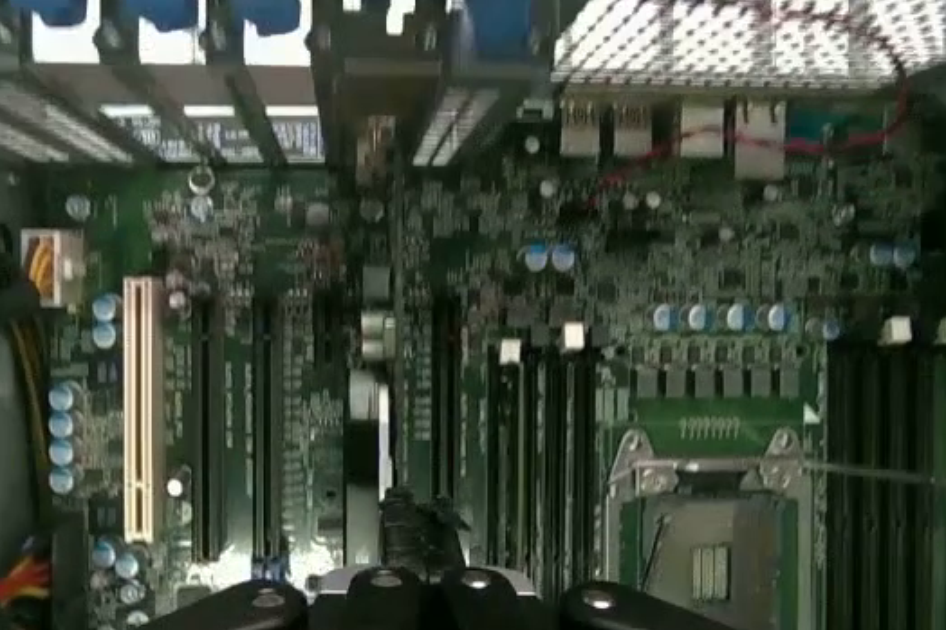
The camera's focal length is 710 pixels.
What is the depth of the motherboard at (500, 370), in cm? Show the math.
Real size ≈ 27.3 cm
Edges: (50, 361), (826, 377)
Apparent size = √((826 - 50)² + (377 - 361)²) = 776 px
Depth = focal length × real size / apparent size = 710 × 27.3 / 776 = 25.0 cm
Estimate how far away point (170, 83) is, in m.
0.15
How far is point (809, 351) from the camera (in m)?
0.25
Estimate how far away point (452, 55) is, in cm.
13.9
